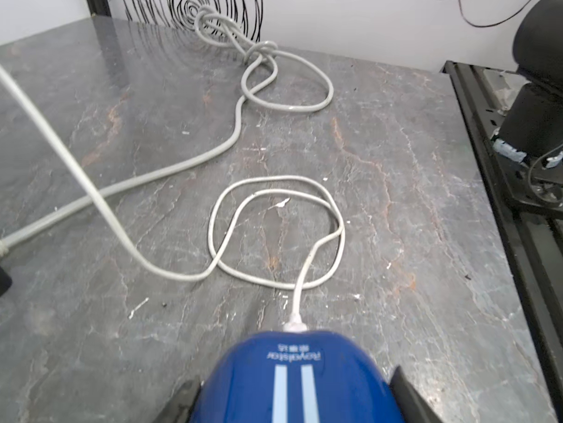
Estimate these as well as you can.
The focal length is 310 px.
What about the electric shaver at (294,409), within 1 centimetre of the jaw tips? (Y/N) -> N.
